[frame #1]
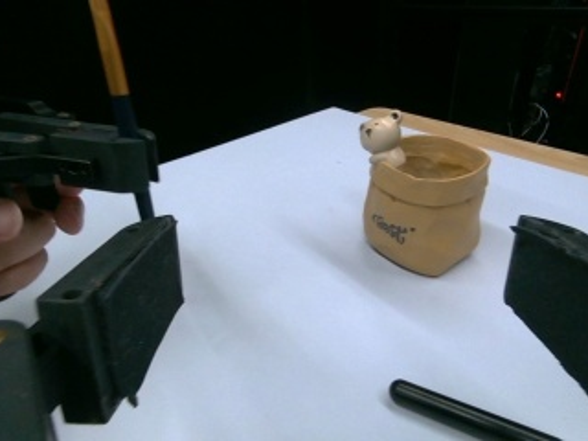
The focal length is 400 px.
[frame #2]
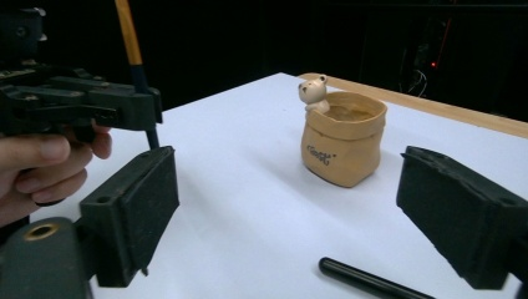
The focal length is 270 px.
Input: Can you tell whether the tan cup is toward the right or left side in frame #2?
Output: right
